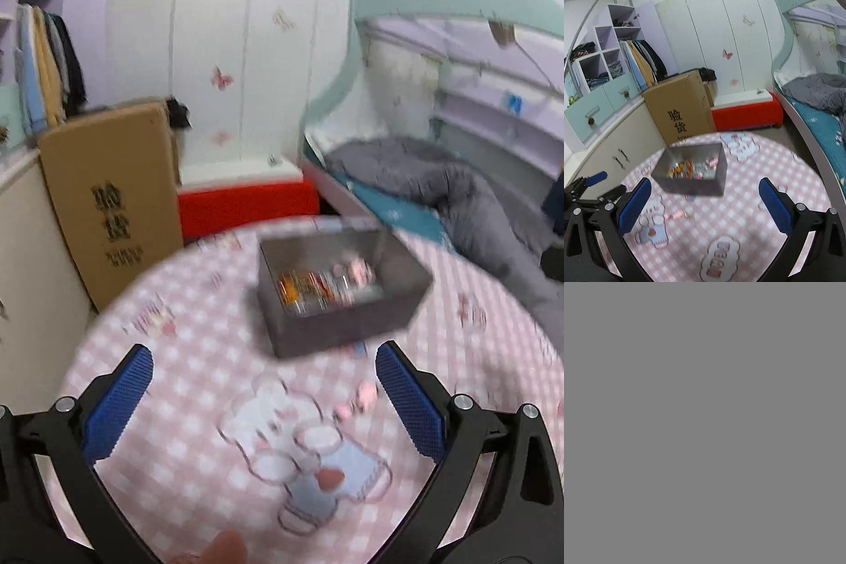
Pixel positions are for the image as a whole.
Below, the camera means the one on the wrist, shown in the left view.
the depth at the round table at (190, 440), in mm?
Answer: About 173 mm from the camera.
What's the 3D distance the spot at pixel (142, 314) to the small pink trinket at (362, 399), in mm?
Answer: Looks like 218 mm.
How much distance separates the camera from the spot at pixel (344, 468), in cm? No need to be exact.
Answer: It's 17 cm away.
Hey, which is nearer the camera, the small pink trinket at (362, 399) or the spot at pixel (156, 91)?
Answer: The small pink trinket at (362, 399), I think.
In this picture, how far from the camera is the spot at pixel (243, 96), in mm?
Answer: I'd say 1269 mm.
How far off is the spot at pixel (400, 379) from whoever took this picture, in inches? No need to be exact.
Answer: Roughly 4 in from the viewpoint.
